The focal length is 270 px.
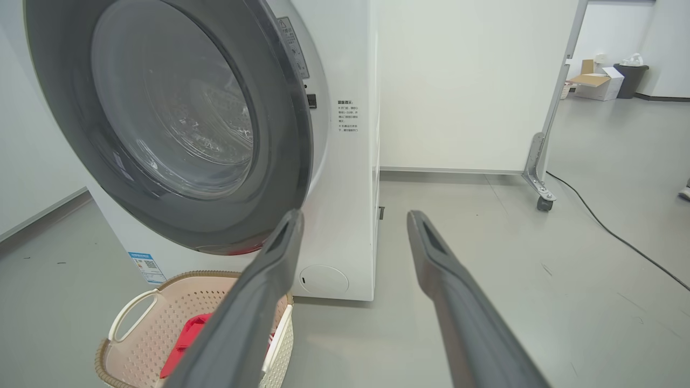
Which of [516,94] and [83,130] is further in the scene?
[516,94]

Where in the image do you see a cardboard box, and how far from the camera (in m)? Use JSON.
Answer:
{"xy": [590, 80], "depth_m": 2.239}

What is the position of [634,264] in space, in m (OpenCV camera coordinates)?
(0.767, 0.189, 0.658)

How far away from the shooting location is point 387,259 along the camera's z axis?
2.386ft

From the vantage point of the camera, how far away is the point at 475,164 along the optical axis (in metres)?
1.015

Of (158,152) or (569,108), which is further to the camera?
(569,108)

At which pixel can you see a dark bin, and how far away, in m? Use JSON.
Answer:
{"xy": [630, 80], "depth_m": 2.196}

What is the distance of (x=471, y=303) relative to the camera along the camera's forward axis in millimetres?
65

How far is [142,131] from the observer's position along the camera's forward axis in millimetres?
467

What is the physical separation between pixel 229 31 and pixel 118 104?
30.0 centimetres

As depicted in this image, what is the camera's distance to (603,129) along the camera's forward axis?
5.125 feet

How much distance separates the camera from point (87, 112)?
1.391ft

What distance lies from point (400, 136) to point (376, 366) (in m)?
0.760

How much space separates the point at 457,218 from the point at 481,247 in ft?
0.466

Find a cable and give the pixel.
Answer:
[609, 231]

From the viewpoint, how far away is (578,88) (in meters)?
2.290

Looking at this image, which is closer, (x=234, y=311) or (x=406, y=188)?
(x=234, y=311)

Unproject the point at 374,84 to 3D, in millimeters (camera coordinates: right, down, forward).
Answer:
(44, -153, 375)

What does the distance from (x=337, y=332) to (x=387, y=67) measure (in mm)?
799

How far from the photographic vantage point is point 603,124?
1632 millimetres
